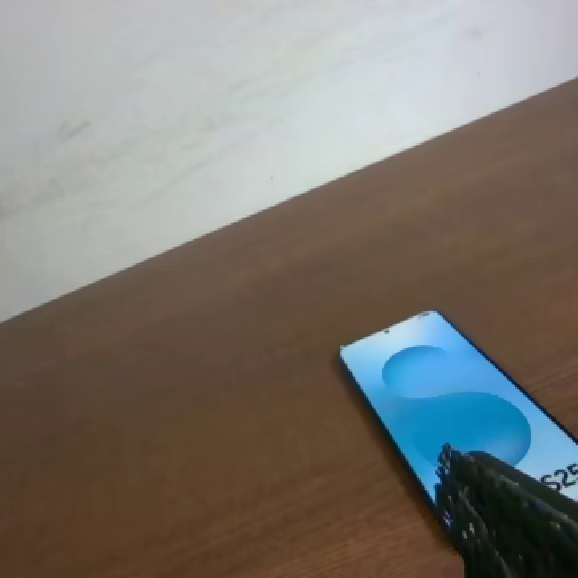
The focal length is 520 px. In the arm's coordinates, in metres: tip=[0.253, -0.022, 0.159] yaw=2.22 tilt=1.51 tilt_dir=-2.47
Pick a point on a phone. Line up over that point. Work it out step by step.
Phone: at (445, 398)
Going straight down, the gripper lands: below the picture
Offset right in the picture ≈ 0.077 m
Offset up in the picture ≈ 0.160 m
Picture right, in the arm's axes = (cos(yaw), sin(yaw)) = (cos(2.22), sin(2.22)) = (-0.605, 0.797)
Picture up, in the arm's axes = (-sin(yaw), cos(yaw)) = (-0.797, -0.605)
Move = offset right × picture right + offset up × picture up = 0.077 × (-0.605, 0.797) + 0.160 × (-0.797, -0.605) = (-0.174, -0.035) m
Goal = tip + move = (0.253, -0.022) + (-0.174, -0.035) = (0.079, -0.057) m
Length of the move = √((-0.174)² + (-0.035)²) = 0.177 m
Already lined up (within 0.02 m)? 0.177 ≥ 0.02, so no
